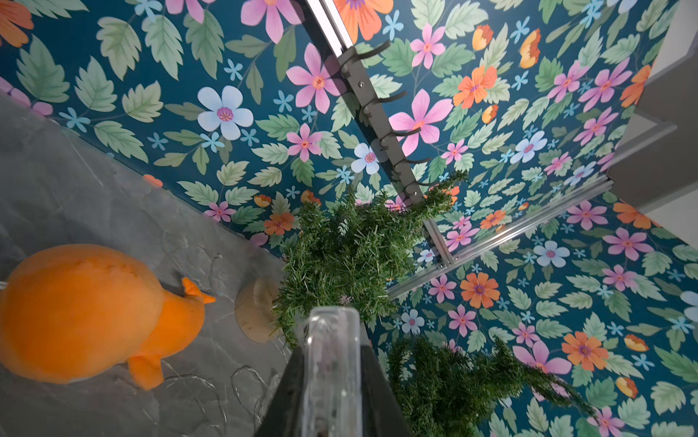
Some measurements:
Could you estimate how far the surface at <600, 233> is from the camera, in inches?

29.0in

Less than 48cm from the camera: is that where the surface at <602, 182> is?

No

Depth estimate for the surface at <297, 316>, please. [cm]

38.1cm

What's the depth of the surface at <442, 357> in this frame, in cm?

47.4cm

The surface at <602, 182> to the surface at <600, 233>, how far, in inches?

6.0in

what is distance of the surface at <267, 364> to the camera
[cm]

46.8cm

